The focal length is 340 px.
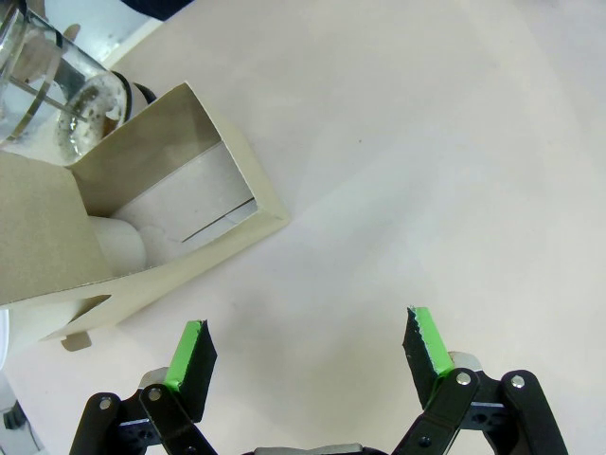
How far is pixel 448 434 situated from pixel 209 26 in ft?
1.09

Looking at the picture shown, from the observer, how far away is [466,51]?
235 mm

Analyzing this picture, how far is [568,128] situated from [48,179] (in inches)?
14.63

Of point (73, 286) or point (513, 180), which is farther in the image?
point (513, 180)

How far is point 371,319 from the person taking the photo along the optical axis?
0.761ft

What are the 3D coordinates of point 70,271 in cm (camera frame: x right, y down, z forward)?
(-10.4, 1.7, 12.9)

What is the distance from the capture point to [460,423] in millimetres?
70

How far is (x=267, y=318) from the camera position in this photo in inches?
9.52

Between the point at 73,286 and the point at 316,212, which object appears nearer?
the point at 73,286

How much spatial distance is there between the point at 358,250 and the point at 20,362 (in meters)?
0.39

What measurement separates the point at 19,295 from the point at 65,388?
259 millimetres

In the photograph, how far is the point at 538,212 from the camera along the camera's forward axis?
0.22 meters

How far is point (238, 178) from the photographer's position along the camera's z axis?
25.1 cm

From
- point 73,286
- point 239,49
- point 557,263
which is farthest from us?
point 239,49

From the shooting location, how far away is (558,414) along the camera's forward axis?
0.665ft

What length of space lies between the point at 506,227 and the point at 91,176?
28.9 centimetres

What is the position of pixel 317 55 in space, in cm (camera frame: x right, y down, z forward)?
(1.2, -14.2, 25.1)

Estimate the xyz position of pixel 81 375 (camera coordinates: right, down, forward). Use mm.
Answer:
(-211, 137, 261)

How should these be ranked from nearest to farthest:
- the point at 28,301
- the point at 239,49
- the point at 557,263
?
the point at 28,301 < the point at 557,263 < the point at 239,49

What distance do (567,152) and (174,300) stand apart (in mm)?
342

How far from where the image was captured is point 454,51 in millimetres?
237

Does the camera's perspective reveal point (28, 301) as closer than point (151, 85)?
Yes

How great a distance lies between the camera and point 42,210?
0.13 m
